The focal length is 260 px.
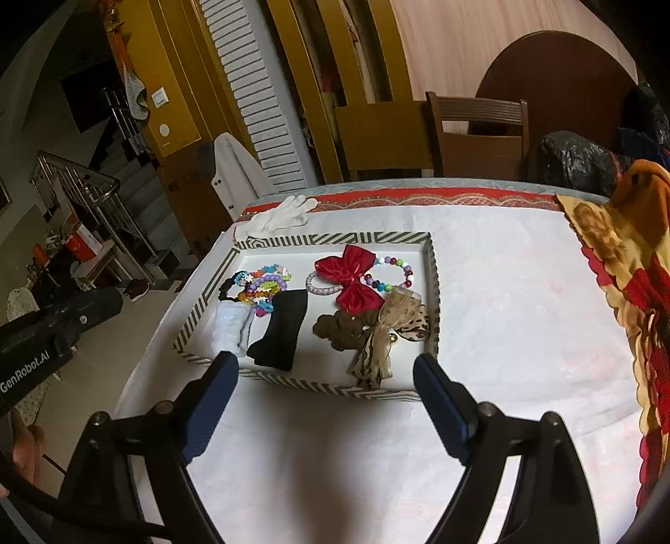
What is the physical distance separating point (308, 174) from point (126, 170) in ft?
9.389

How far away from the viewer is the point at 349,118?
0.803m

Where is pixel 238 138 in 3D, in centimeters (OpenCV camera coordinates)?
(-37.2, -65.1, 94.9)

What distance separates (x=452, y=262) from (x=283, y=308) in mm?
244

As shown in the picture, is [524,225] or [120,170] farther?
[120,170]

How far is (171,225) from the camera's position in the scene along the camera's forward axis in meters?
2.183

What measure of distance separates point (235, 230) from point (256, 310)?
270 mm

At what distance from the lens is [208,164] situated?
0.899m

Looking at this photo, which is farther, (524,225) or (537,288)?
(524,225)

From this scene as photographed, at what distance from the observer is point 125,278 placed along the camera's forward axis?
2222 mm

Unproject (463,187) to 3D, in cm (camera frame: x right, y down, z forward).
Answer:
(30.2, -21.4, 46.6)

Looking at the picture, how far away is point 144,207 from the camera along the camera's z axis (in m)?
2.154

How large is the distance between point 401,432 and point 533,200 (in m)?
0.520

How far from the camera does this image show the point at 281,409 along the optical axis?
10.04 inches

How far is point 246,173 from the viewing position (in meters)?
0.919

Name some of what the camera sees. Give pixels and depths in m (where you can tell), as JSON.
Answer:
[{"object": "red bow", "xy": [352, 276], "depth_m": 0.334}, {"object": "striped-rim tray", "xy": [433, 284], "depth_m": 0.292}, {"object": "black band", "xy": [281, 330]}, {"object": "brown scrunchie", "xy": [341, 330], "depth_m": 0.286}, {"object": "leopard bow", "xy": [392, 330]}, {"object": "white fluffy scrunchie", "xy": [230, 330], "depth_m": 0.306}]

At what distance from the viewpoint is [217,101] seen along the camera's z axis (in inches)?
31.92

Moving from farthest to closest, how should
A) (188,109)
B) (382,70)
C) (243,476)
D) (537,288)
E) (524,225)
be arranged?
(188,109) → (382,70) → (524,225) → (537,288) → (243,476)
